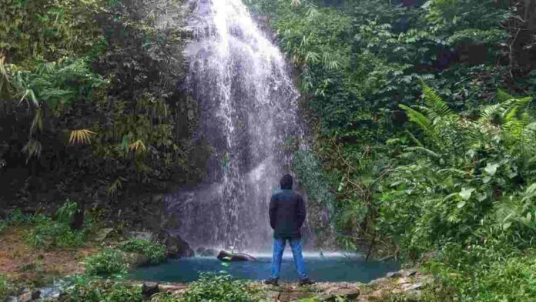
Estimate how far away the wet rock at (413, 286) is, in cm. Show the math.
Endpoints: (404, 288), (424, 284)
Physical size ≈ 23.2 cm
Size in pixels = √((424 − 404)² + (288 − 284)²) = 20 px
Focal length ≈ 500 px
Distance = focal length × physical size ÷ size in pixels = 500 × 23.2 ÷ 20 = 580.0 cm
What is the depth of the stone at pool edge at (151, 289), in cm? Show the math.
Endpoints: (141, 289), (159, 289)
Physical size ≈ 21.3 cm
Size in pixels = 159 − 141 = 18 px
Distance = focal length × physical size ÷ size in pixels = 500 × 21.3 ÷ 18 = 591.7 cm
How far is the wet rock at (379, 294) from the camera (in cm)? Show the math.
Endpoints: (369, 299), (387, 291)
Physical size ≈ 22.4 cm
Size in pixels = √((387 − 369)² + (299 − 291)²) = 20 px
Distance = focal length × physical size ÷ size in pixels = 500 × 22.4 ÷ 20 = 560.0 cm
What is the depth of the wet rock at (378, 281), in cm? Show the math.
Endpoints: (367, 284), (387, 279)
Physical size ≈ 26.0 cm
Size in pixels = √((387 − 367)² + (284 − 279)²) = 21 px
Distance = focal length × physical size ÷ size in pixels = 500 × 26.0 ÷ 21 = 619.0 cm
